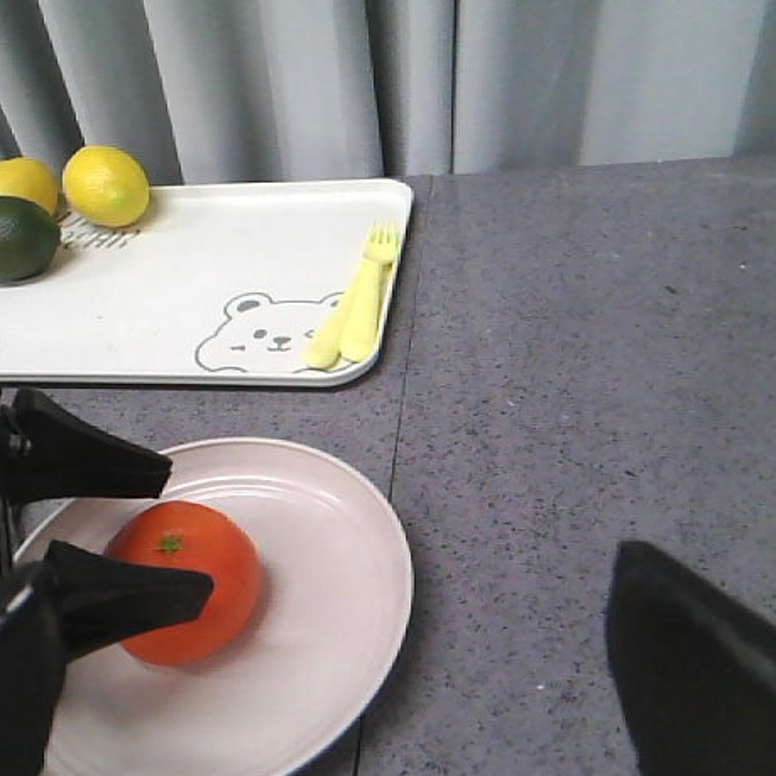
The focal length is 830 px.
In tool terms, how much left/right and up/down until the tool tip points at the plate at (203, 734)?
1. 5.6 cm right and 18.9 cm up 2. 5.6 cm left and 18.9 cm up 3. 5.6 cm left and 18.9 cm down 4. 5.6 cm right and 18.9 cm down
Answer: 3
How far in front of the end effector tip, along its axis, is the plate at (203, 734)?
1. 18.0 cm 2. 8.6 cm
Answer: 1
